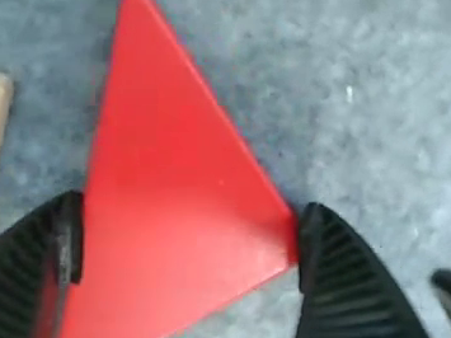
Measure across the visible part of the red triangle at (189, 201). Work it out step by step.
Actual size ≈ 4.2 cm
Edge pixels: (87, 184), (294, 220)
Size in the image = √((294 - 87)² + (220 - 184)²) = 210 px
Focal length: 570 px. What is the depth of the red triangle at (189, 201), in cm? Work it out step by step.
Depth = focal length · actual size / size in the image = 570 · 4.2 / 210 = 11.4 cm
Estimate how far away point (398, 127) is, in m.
0.119
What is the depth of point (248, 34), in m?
0.115
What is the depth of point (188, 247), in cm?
11.7
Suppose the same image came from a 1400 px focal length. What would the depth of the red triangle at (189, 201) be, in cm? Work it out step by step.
Depth = focal length · actual size / size in the image = 1400 · 4.2 / 210 = 28.0 cm
